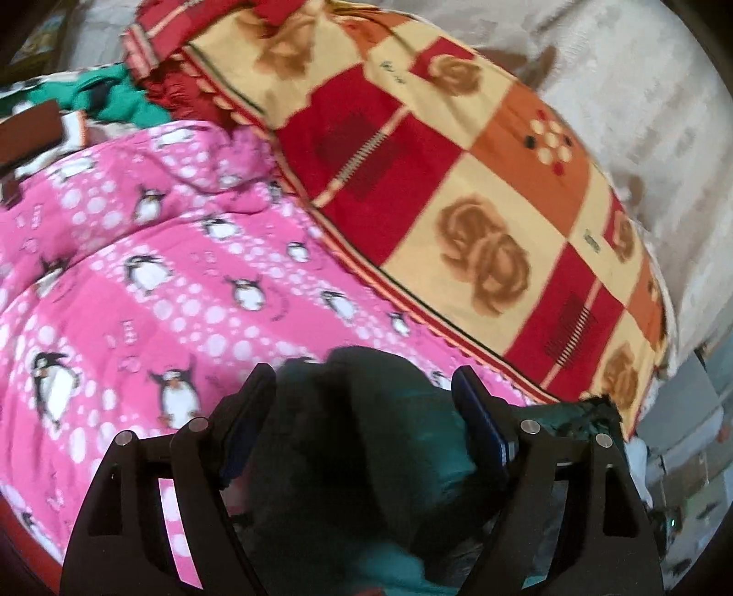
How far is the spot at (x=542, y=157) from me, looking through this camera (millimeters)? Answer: 413mm.
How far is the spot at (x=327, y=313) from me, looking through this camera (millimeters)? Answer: 325mm.
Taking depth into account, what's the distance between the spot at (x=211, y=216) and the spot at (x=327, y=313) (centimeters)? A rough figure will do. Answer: 20cm.
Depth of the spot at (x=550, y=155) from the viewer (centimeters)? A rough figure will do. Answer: 41cm.
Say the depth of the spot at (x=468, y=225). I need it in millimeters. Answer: 437mm.
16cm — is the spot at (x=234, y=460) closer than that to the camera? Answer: Yep.
